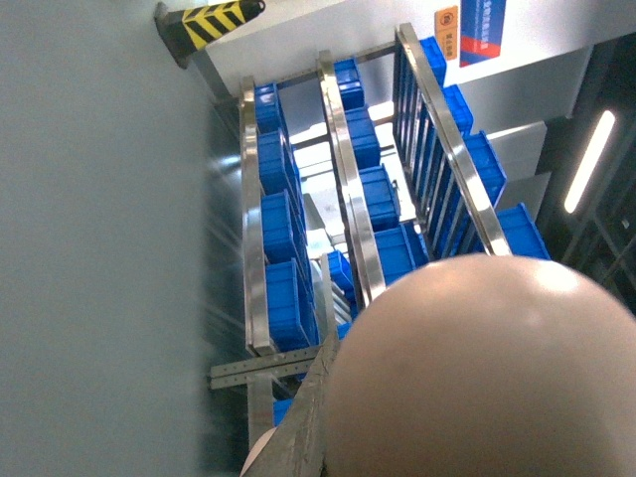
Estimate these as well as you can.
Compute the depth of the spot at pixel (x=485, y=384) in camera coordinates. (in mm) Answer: 64
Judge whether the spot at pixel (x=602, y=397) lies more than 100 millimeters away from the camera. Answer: no
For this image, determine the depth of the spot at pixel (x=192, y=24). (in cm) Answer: 229
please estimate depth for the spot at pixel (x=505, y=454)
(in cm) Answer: 6
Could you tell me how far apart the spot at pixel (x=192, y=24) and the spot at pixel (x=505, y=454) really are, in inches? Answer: 107
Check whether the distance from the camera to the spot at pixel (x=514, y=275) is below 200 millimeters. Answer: yes
